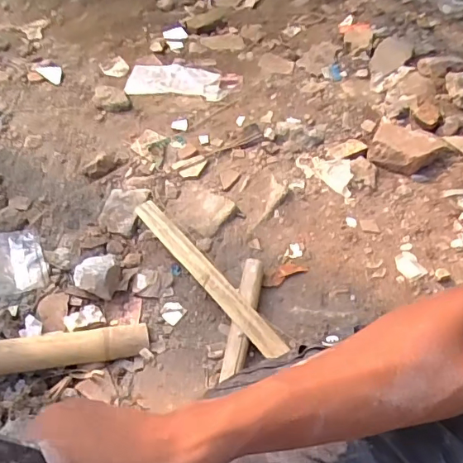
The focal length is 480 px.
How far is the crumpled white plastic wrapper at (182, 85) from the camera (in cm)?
125.8
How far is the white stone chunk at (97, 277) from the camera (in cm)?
83.5
